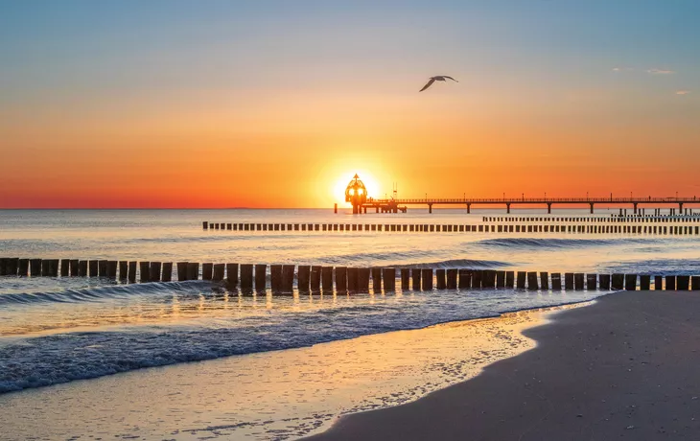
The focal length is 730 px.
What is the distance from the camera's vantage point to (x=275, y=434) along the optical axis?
6887 millimetres

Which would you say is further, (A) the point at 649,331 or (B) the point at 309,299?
(B) the point at 309,299

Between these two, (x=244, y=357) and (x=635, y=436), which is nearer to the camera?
(x=635, y=436)

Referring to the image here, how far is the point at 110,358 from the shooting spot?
34.4ft

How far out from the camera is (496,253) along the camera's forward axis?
1828 inches

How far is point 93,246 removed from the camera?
5447 cm

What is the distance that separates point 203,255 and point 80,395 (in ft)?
119

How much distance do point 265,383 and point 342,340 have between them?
3615 millimetres

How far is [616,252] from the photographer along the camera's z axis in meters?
44.3

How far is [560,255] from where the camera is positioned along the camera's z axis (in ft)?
141

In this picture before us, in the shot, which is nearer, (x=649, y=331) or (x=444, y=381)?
(x=444, y=381)

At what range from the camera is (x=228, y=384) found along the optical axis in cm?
903

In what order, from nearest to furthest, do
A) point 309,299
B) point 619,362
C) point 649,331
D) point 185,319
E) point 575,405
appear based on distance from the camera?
point 575,405 < point 619,362 < point 649,331 < point 185,319 < point 309,299

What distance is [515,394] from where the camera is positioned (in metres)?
8.34

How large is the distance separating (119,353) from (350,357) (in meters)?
3.45

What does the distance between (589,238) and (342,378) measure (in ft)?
194

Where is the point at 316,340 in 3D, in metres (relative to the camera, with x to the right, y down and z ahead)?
(-0.57, 2.06, 12.46)

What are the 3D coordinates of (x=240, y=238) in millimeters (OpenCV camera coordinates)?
(-10230, 1653, 67750)

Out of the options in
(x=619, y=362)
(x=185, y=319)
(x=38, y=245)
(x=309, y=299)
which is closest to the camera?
(x=619, y=362)

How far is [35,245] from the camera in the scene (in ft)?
187

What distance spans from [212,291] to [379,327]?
348 inches

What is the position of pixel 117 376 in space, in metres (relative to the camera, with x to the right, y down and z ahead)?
(-3.08, 2.06, 9.62)

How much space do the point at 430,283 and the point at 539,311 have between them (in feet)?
18.1
